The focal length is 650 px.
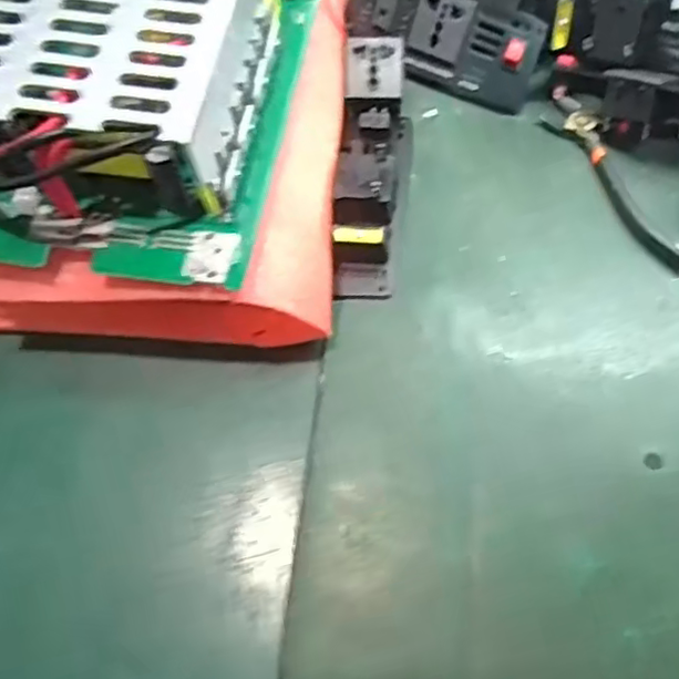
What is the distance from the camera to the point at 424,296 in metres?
0.41

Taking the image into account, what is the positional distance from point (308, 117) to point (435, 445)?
21.4 centimetres

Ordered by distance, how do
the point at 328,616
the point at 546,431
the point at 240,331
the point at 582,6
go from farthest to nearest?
the point at 582,6 → the point at 240,331 → the point at 546,431 → the point at 328,616

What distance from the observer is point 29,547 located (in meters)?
0.36

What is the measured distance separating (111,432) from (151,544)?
0.226 feet

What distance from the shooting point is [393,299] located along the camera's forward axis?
1.343ft

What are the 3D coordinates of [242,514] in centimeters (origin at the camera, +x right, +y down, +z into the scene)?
(-5.2, 9.6, 35.4)

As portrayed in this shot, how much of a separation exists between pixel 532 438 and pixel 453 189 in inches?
7.01

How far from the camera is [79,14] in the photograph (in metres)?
0.39

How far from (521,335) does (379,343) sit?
86 mm

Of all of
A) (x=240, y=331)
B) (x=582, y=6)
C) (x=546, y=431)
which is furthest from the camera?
(x=582, y=6)

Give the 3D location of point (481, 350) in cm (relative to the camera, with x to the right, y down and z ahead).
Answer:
(8.6, 0.8, 38.7)

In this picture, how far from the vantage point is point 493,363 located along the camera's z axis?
38.2 centimetres

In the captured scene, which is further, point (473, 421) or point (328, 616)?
point (473, 421)

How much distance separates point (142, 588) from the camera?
345mm

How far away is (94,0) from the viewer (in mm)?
390

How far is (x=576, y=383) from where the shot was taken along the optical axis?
0.37 m

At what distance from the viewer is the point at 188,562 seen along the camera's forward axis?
34.7 cm

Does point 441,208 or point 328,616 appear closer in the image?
point 328,616

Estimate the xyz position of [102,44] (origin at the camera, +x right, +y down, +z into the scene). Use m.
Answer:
(-0.112, -0.141, 0.375)

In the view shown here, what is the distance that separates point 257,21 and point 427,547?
31.3cm

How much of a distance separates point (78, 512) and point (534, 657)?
254 millimetres

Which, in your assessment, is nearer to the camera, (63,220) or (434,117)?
(63,220)
